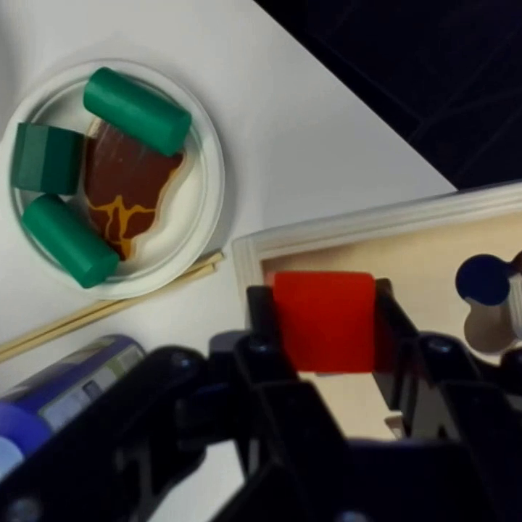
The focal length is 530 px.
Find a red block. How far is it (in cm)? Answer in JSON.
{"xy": [326, 299], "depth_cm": 15.7}
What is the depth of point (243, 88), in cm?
33.6
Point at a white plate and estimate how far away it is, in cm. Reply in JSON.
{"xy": [172, 243], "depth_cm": 34.4}
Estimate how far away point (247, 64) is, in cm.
33.4
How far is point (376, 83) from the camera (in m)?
1.055
